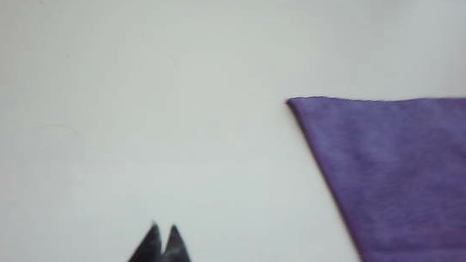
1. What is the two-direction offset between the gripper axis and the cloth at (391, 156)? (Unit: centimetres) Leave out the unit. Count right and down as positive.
(15.4, 11.3)
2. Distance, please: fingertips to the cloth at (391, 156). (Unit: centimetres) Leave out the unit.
25.6
